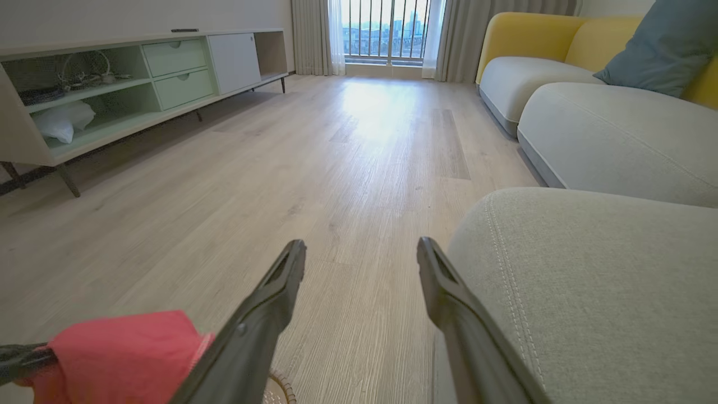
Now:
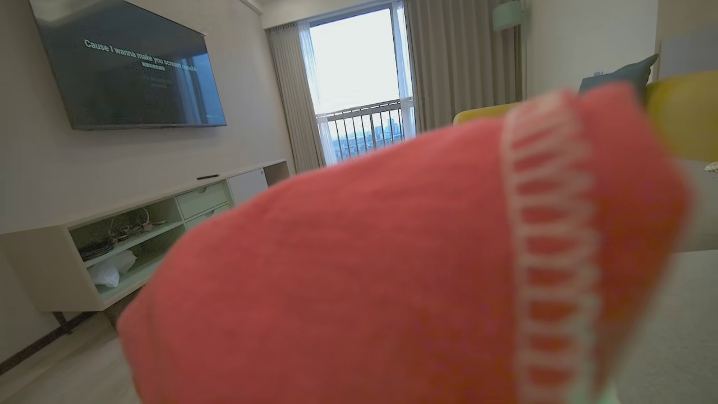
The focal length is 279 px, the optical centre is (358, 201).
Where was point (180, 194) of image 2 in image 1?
[148, 44]
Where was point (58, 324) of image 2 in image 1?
[9, 177]
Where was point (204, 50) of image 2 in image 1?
out of view
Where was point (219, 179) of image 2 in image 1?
[197, 35]
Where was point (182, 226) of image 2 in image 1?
[149, 85]
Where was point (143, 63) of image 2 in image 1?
out of view
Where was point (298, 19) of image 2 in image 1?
out of view
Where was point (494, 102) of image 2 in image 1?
[538, 11]
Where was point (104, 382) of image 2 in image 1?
[58, 239]
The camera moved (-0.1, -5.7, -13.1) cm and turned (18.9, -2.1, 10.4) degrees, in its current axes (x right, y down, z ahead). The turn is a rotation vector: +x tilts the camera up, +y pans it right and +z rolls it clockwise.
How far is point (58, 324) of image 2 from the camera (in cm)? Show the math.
Match in image 1: (9, 177)
Lens distortion: too large to triangulate
Depth by eye ≈ 116.0 cm
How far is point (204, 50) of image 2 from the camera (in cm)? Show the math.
Match in image 1: out of view, so can't triangulate
Depth by eye ≈ 205.0 cm
